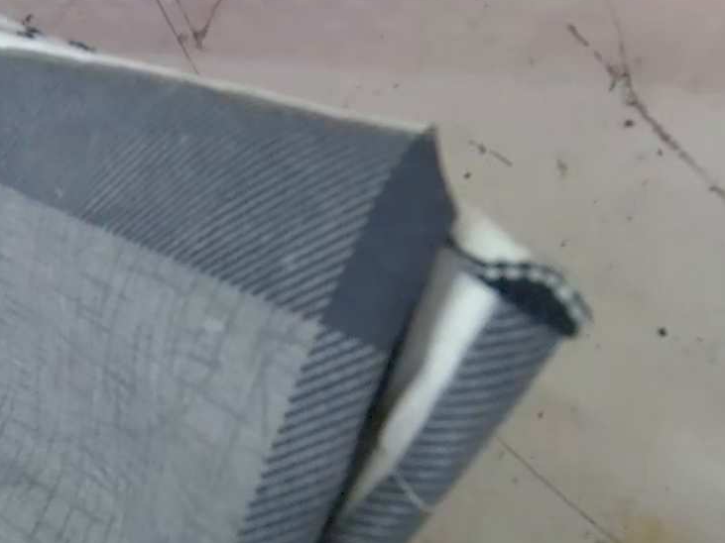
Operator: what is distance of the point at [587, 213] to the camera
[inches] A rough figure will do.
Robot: 7 in.
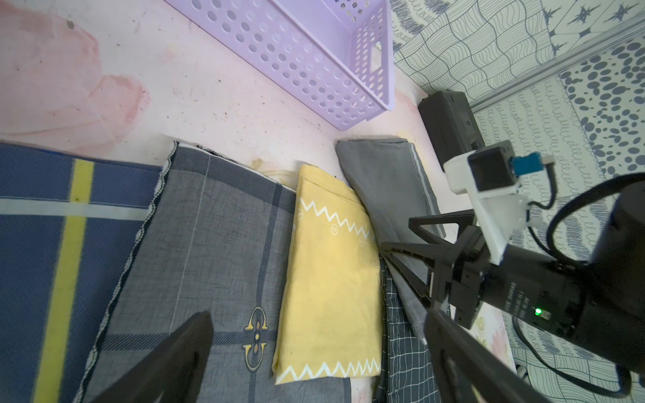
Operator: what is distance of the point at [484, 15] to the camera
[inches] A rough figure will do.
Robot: 19 in.
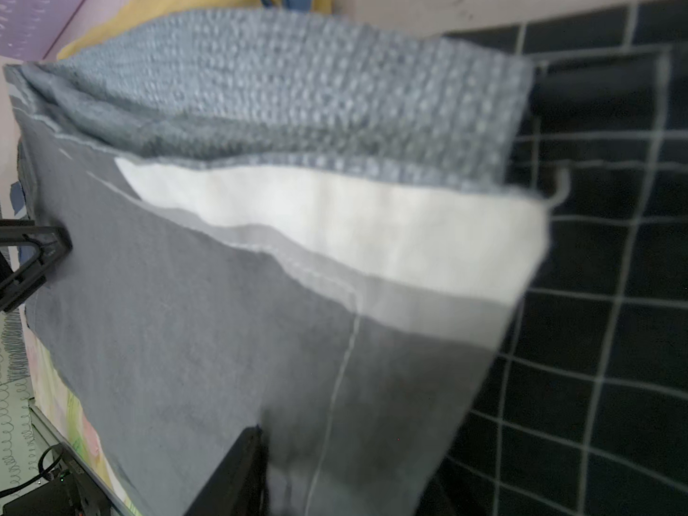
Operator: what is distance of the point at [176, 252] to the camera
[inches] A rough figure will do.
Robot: 4 in.
